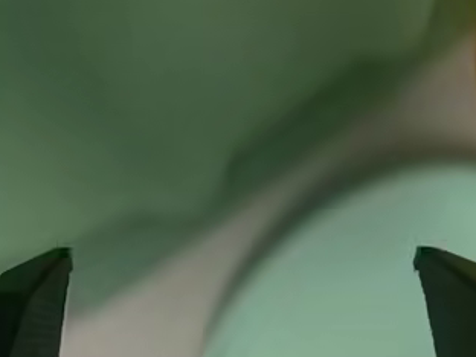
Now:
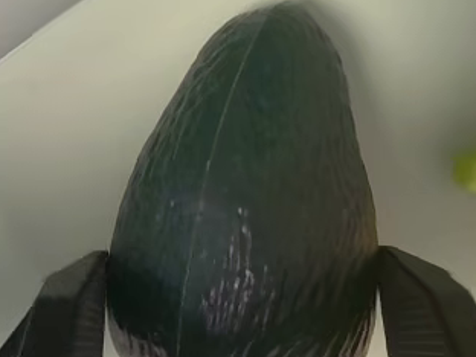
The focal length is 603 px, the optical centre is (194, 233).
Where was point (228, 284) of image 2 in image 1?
out of view
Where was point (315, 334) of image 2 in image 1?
out of view
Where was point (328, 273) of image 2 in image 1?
out of view
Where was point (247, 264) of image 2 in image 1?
out of view
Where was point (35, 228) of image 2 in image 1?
out of view
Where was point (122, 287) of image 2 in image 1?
moved
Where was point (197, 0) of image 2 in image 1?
out of view
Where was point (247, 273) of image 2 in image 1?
out of view
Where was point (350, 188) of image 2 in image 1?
out of view
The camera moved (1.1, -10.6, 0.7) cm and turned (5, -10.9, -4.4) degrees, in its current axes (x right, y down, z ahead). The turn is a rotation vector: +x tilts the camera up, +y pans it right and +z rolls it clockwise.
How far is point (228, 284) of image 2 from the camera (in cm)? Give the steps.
Match in image 1: out of view, so can't triangulate
Estimated depth ~ 10.4 cm
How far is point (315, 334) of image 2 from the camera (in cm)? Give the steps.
Match in image 1: out of view, so can't triangulate
Estimated depth ~ 11.0 cm
